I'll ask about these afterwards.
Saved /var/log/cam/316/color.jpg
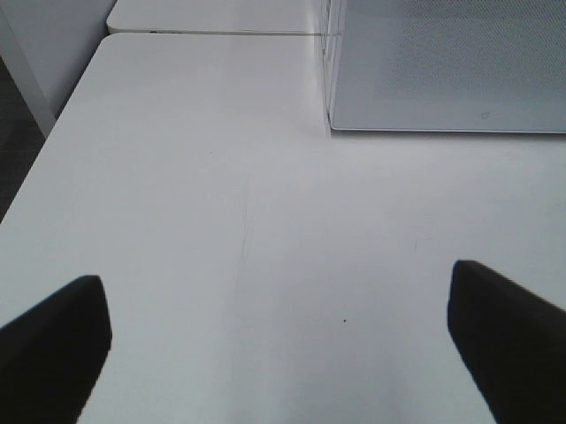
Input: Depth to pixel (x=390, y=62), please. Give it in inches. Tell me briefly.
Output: Roughly 17.2 inches.
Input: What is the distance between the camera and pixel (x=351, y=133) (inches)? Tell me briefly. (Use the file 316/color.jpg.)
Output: Around 20.4 inches.
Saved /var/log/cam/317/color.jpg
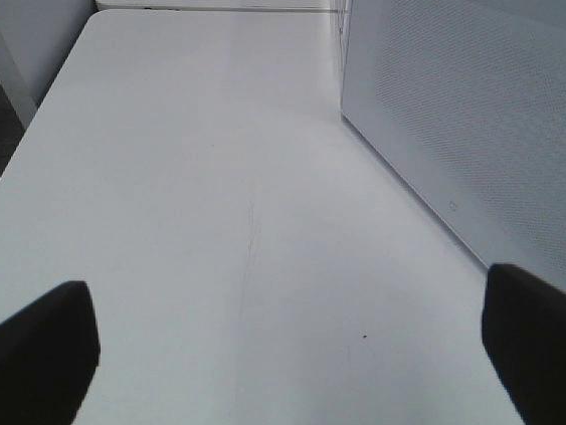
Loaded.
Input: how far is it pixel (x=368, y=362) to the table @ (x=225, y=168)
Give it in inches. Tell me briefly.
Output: About 8.9 inches apart.
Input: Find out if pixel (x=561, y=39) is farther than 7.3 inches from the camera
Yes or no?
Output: Yes.
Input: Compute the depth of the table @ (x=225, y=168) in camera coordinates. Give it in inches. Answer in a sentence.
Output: That's 18.9 inches.
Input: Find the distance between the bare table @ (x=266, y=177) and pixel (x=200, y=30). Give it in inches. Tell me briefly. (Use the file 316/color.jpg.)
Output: Estimated: 13.1 inches.
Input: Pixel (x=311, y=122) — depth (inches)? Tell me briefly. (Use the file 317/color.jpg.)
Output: Roughly 20.5 inches from the viewpoint.
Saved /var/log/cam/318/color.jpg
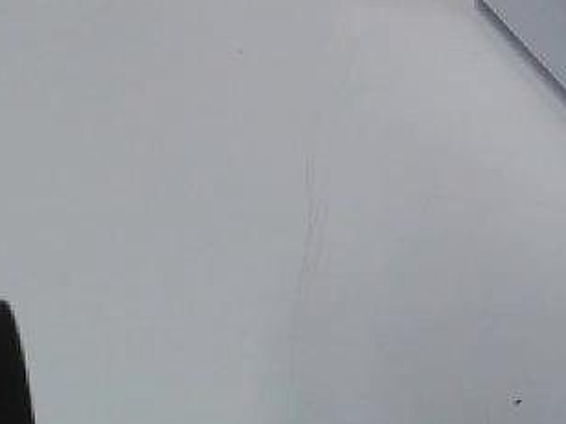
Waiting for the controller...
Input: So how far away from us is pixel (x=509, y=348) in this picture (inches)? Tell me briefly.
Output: About 15.0 inches.
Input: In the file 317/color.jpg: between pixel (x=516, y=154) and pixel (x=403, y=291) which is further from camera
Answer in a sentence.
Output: It's pixel (x=403, y=291).
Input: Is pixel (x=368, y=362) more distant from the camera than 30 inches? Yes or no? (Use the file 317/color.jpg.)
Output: No.
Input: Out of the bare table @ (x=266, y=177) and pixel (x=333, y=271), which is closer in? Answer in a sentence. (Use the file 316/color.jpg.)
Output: It's pixel (x=333, y=271).
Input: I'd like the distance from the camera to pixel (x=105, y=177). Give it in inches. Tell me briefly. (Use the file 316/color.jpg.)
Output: About 18.7 inches from the camera.
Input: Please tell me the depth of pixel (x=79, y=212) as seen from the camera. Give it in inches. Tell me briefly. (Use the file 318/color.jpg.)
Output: Somewhere near 17.5 inches.
